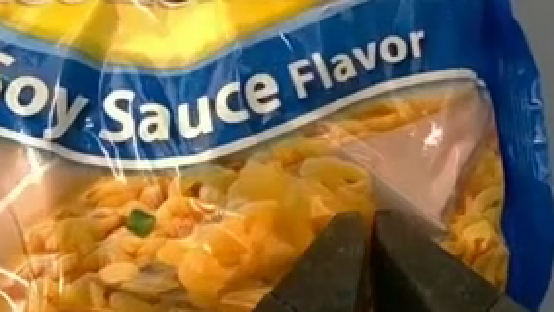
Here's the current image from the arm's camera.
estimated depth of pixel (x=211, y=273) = 9.7 centimetres
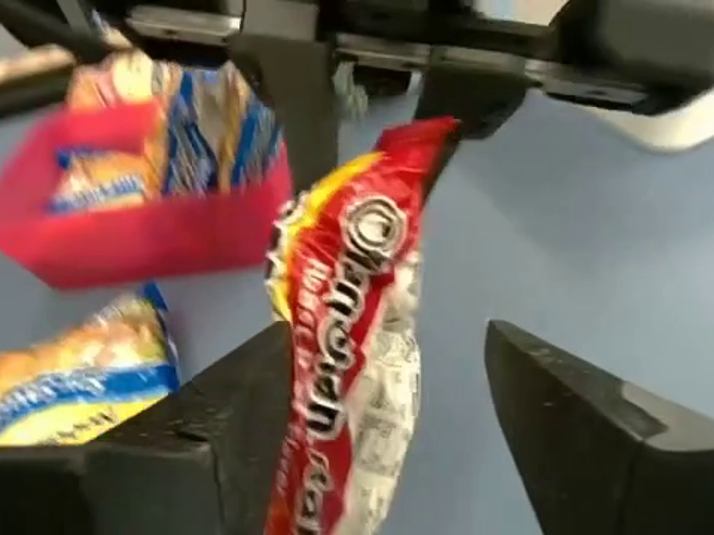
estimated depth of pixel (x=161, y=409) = 6.7 centimetres
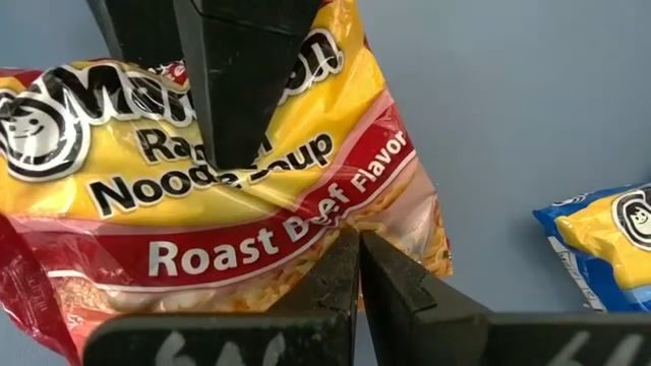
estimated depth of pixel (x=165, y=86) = 8.3 centimetres
